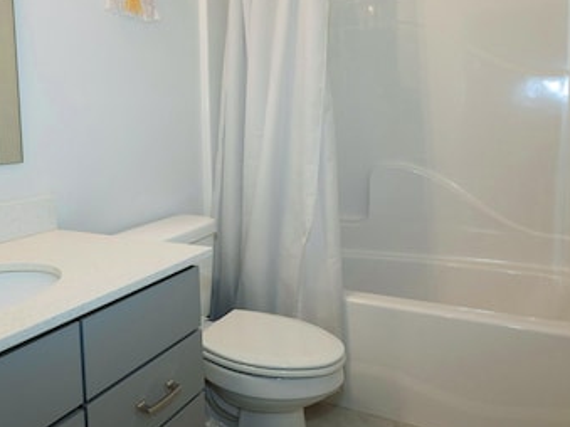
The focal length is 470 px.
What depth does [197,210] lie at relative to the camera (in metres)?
2.01

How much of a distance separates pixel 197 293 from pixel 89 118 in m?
0.72

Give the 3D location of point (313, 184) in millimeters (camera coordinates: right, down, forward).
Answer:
(97, -119, 1807)

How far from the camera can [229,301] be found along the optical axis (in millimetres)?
2098

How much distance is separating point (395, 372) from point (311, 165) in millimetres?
813

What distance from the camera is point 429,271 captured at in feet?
8.41

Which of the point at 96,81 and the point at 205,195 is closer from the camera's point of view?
the point at 96,81

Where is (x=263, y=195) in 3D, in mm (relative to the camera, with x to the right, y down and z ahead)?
(-98, -78, 1891)

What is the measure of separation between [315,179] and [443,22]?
121cm

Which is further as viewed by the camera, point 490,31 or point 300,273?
point 490,31

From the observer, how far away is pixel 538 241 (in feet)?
7.85

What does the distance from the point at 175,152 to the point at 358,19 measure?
1343mm

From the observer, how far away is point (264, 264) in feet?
6.37

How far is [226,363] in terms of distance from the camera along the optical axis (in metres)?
1.42

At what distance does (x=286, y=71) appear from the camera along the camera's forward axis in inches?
71.8

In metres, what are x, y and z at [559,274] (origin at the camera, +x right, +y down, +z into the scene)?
(1.21, 0.26, 2.35)

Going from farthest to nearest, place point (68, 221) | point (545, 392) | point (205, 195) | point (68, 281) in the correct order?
point (205, 195) > point (545, 392) > point (68, 221) > point (68, 281)

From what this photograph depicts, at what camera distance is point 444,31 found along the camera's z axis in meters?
2.38

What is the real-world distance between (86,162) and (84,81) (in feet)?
0.84

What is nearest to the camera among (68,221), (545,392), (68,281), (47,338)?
(47,338)

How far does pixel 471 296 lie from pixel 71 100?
205cm

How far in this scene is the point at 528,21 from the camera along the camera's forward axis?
2.24 metres

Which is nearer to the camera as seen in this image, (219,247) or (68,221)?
(68,221)
